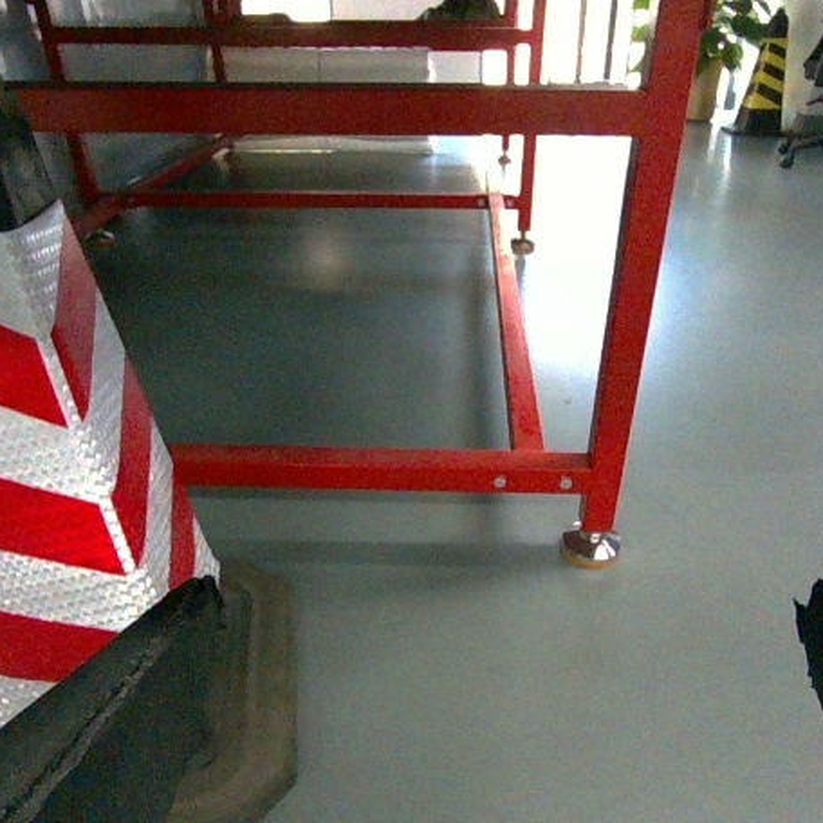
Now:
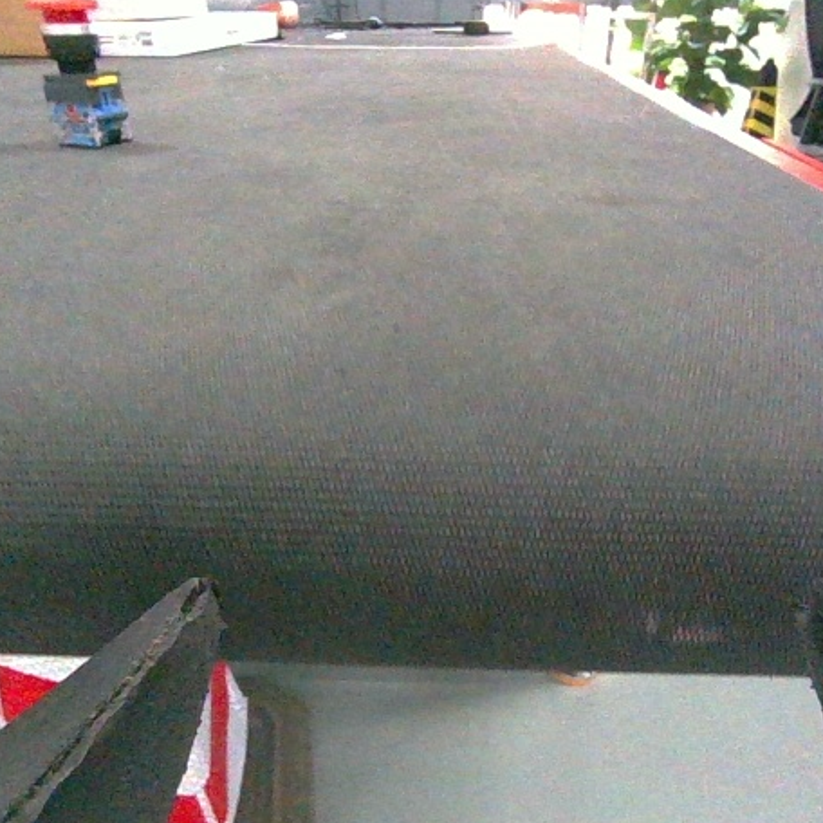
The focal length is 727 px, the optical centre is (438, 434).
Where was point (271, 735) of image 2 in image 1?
[249, 611]
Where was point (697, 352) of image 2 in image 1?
out of view
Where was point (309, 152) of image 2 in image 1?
out of view
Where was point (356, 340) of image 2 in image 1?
out of view
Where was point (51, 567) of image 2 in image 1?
out of view
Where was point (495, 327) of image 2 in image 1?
out of view
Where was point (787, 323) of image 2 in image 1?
out of view
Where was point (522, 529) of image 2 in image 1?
out of view
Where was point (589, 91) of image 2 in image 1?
out of view
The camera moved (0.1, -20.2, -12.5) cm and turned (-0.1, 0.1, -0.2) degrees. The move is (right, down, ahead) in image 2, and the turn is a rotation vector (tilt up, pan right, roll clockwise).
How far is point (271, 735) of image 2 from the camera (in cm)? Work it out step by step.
Same point in image 1: (249, 611)
Lens distortion: small
Without the rotation = (249, 611) rotated by (0.1, -0.1, 0.2) degrees = (247, 609)
Disparity in y = 609 - 735 = -126 px
Pixels from centre = 609 - 434 = 175 px
Depth = (focal length * move down - pixels from centre * move ahead) / disparity = (727 * (-20.2) - 175 * (-12.5)) / (-126) = (-14685.4 - (-2187.5)) / (-126) = -12497.9 / (-126) = 99.2 cm
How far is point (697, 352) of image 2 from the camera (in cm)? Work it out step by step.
Same point in image 1: out of view, so can't triangulate
Depth ≈ 20.7 cm
